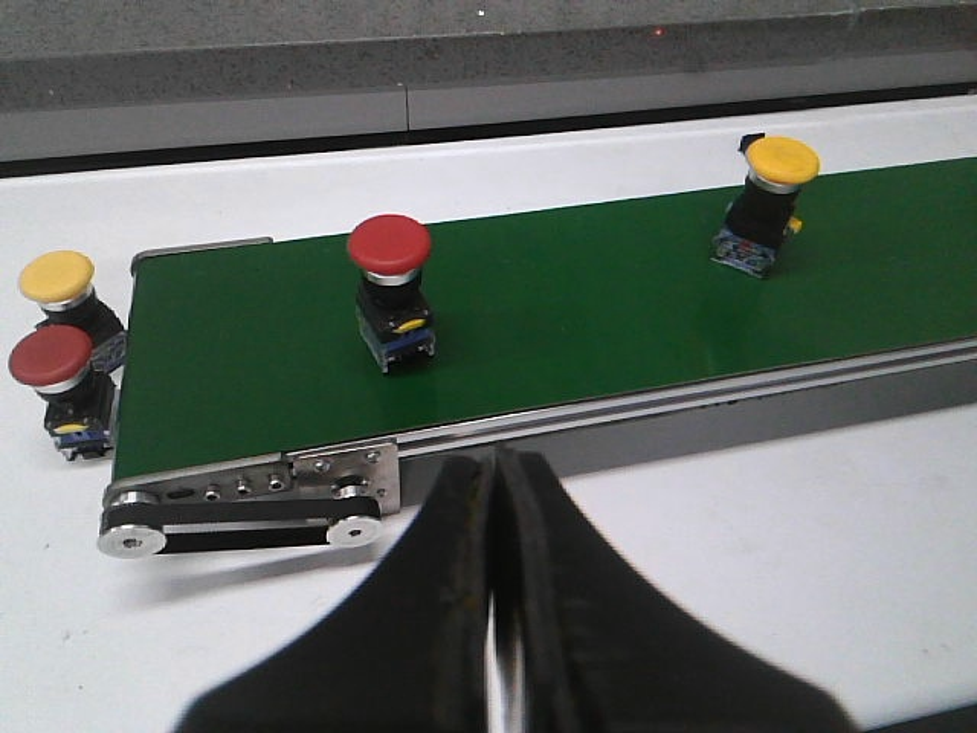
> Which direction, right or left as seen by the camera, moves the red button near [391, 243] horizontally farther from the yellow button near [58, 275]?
right
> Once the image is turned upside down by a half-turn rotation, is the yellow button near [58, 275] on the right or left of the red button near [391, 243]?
right
